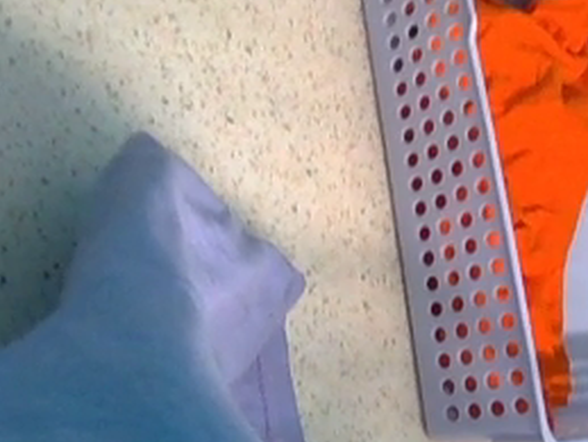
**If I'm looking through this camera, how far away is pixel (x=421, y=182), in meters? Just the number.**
0.523

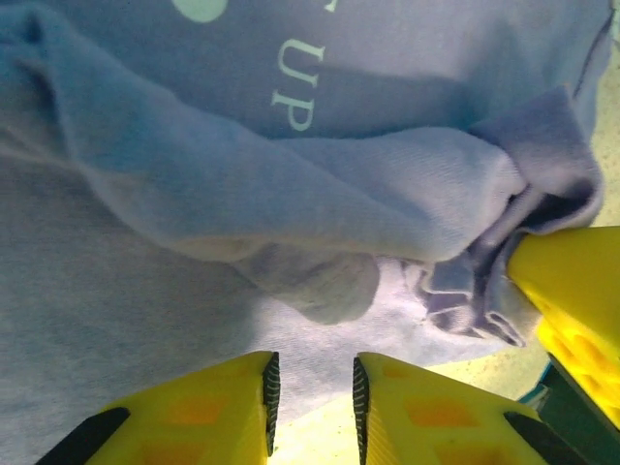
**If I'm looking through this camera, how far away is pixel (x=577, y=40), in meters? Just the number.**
0.148

